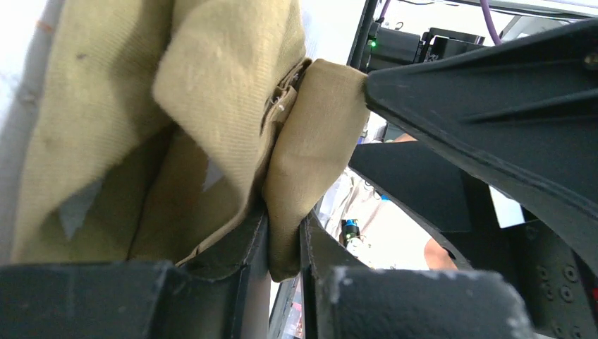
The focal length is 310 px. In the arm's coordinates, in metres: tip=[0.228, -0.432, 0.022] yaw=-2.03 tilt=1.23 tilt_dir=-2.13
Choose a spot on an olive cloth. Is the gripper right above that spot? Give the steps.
Olive cloth: at (204, 135)
Going straight down, the gripper lands at: (286, 208)
Gap right in the picture ≈ -0.026 m
Gap up in the picture ≈ 0.077 m
Picture right, in the arm's axes = (cos(yaw), sin(yaw)) = (cos(-2.03), sin(-2.03)) = (-0.443, -0.896)
Picture up, in the arm's axes = (-sin(yaw), cos(yaw)) = (0.896, -0.443)
Move = gap right · picture right + gap up · picture up = -0.026 · (-0.443, -0.896) + 0.077 · (0.896, -0.443) = (0.081, -0.011) m
Goal = tip + move = (0.228, -0.432) + (0.081, -0.011) = (0.309, -0.443) m
Distance to move = √(0.081² + (-0.011)²) = 0.082 m
Lined up (within 0.02 m)? 0.082 ≥ 0.02, so no
